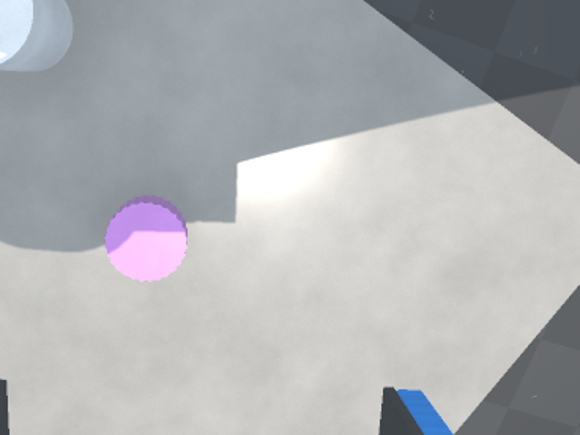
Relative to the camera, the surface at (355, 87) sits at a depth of 13.9 inches.
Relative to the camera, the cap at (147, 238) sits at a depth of 13.0 inches.
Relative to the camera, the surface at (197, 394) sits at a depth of 15.0 inches.
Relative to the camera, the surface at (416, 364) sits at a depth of 15.8 inches.
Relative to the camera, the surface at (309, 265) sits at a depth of 14.7 inches.
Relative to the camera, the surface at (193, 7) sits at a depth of 12.9 inches.
